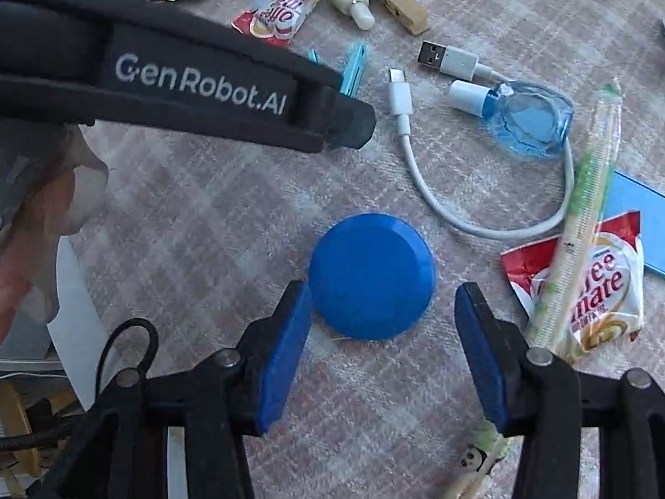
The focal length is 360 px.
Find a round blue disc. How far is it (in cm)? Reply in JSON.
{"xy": [373, 274], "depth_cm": 13.2}
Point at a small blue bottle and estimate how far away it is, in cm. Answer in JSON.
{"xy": [526, 118], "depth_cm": 13.9}
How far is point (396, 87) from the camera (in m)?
0.152
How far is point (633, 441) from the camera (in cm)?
4.4
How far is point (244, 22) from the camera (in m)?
0.197
